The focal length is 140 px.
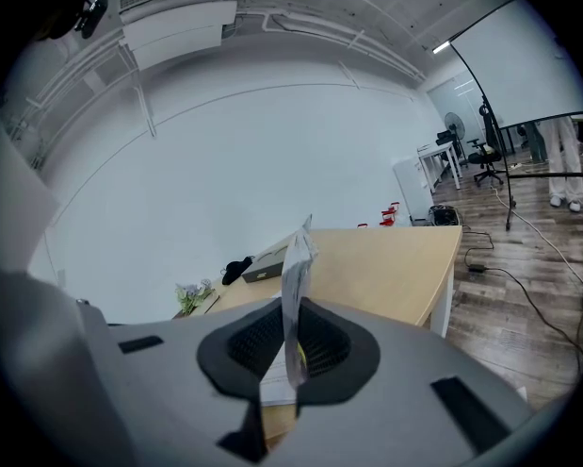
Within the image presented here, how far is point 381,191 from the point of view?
1.493 metres

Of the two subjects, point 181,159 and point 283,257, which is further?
point 181,159

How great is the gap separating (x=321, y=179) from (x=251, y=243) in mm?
831

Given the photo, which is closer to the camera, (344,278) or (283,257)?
(344,278)

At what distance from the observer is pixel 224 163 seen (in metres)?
0.965

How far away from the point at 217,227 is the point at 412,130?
3684 millimetres

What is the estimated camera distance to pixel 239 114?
982 millimetres

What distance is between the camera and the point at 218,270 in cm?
96.5

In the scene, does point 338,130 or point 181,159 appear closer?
point 181,159

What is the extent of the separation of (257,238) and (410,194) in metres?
2.016

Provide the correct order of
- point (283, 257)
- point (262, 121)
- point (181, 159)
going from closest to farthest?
point (283, 257), point (181, 159), point (262, 121)

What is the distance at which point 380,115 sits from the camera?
156.4 cm

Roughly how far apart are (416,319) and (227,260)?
1064 mm

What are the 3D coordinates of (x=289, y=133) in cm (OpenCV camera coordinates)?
(-2.1, -90.5, 112.9)

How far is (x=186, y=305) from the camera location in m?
0.457

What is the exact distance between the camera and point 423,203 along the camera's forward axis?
4.789 feet

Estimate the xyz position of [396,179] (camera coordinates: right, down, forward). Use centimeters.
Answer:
(142.3, -72.9, 159.8)

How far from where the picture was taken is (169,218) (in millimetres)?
846

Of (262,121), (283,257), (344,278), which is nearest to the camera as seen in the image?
(344,278)

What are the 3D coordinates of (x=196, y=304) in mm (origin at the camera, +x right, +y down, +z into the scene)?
(-376, 280, 472)

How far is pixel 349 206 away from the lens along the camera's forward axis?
133.1 cm

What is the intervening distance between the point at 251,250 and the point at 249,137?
92.2 cm

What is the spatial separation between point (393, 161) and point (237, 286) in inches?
90.52
